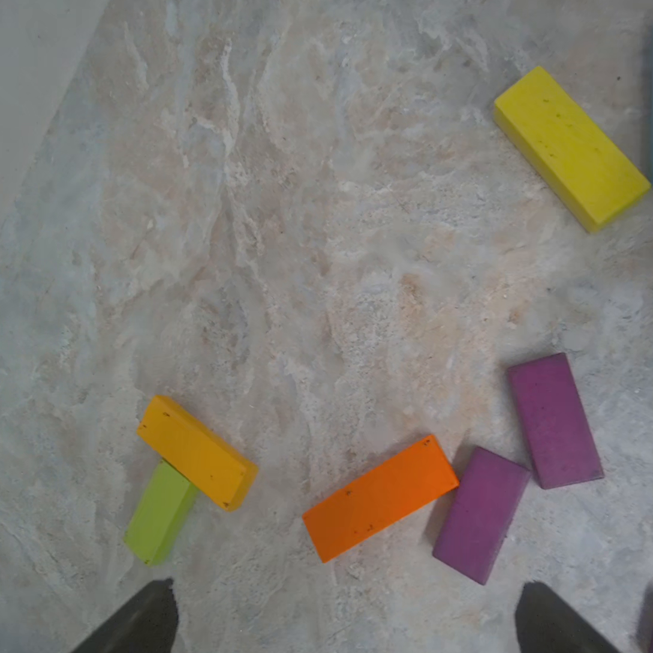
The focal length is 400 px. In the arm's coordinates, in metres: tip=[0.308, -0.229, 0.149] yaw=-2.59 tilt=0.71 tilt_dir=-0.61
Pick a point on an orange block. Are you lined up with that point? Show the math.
Orange block: pixel (414, 478)
Going straight down, the gripper lands at: (428, 507)
Error right in the picture ~ -0.006 m
Error up in the picture ~ 0.015 m
Picture right, in the arm's axes = (cos(yaw), sin(yaw)) = (cos(-2.59), sin(-2.59)) = (-0.852, -0.524)
Picture up, in the arm's axes = (-sin(yaw), cos(yaw)) = (0.524, -0.852)
Move = error right * picture right + error up * picture up = -0.006 * (-0.852, -0.524) + 0.015 * (0.524, -0.852) = (0.013, -0.010) m
New position = tip + move = (0.308, -0.229) + (0.013, -0.010) = (0.321, -0.239) m
Distance to move = sqrt(0.013**2 + (-0.010)**2) = 0.016 m
Lined up (within 0.02 m)? 0.016 < 0.02, so yes
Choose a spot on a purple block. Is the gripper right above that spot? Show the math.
Purple block: pixel (557, 433)
Going straight down, the gripper lands at: (428, 507)
Error right in the picture ~ 0.065 m
Error up in the picture ~ 0.037 m
Picture right, in the arm's axes = (cos(yaw), sin(yaw)) = (cos(-2.59), sin(-2.59)) = (-0.852, -0.524)
Picture up, in the arm's axes = (-sin(yaw), cos(yaw)) = (0.524, -0.852)
Move = error right * picture right + error up * picture up = 0.065 * (-0.852, -0.524) + 0.037 * (0.524, -0.852) = (-0.036, -0.066) m
New position = tip + move = (0.308, -0.229) + (-0.036, -0.066) = (0.272, -0.295) m
Distance to move = sqrt((-0.036)**2 + (-0.066)**2) = 0.075 m
Lined up (within 0.02 m)? 0.075 >= 0.02, so no
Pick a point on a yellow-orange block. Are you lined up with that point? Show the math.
Yellow-orange block: pixel (174, 433)
Going straight down, the gripper lands at: (428, 507)
Error right in the picture ~ -0.164 m
Error up in the picture ~ 0.040 m
Picture right, in the arm's axes = (cos(yaw), sin(yaw)) = (cos(-2.59), sin(-2.59)) = (-0.852, -0.524)
Picture up, in the arm's axes = (-sin(yaw), cos(yaw)) = (0.524, -0.852)
Move = error right * picture right + error up * picture up = -0.164 * (-0.852, -0.524) + 0.040 * (0.524, -0.852) = (0.161, 0.052) m
New position = tip + move = (0.308, -0.229) + (0.161, 0.052) = (0.469, -0.177) m
Distance to move = sqrt(0.161**2 + 0.052**2) = 0.169 m
Lined up (within 0.02 m)? 0.169 >= 0.02, so no
